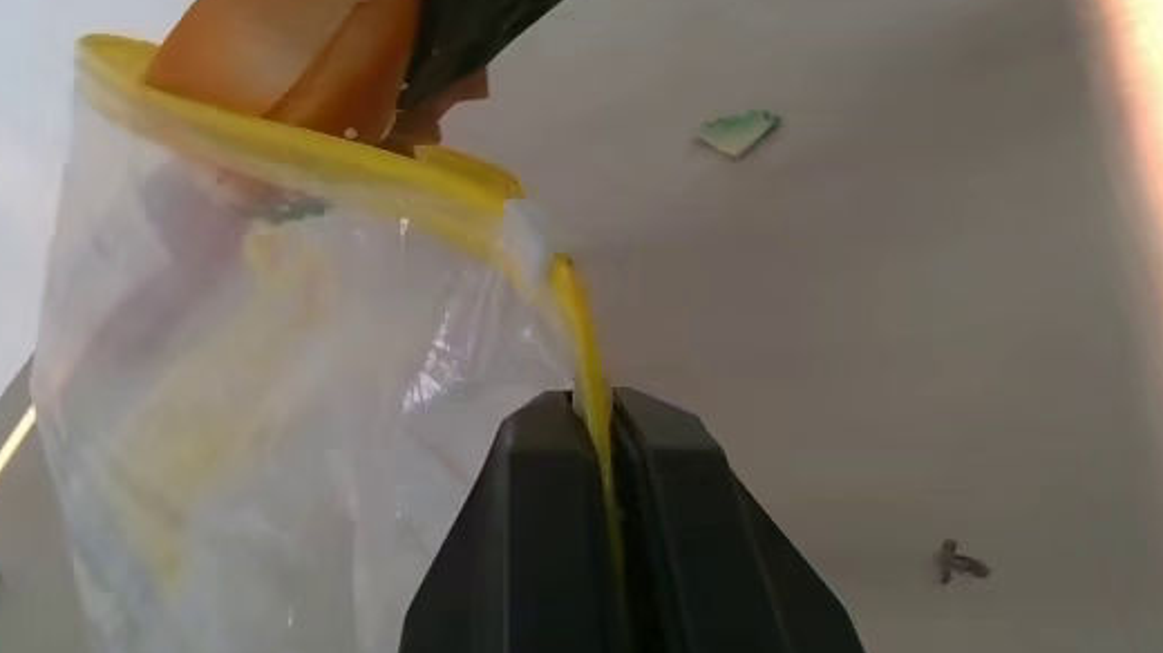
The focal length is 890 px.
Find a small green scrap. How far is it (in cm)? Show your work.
Location: (734, 135)
Opposite edges: (707, 143), (779, 126)
Span in pixels = √((779 - 707)² + (143 - 126)²) = 74 px
Actual span ≈ 2.1 cm
Depth = focal length × actual span / span in pixels = 890 × 2.1 / 74 = 25.3 cm
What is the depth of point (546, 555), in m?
0.07
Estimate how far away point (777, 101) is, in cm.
24.7
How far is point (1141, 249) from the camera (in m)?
0.15
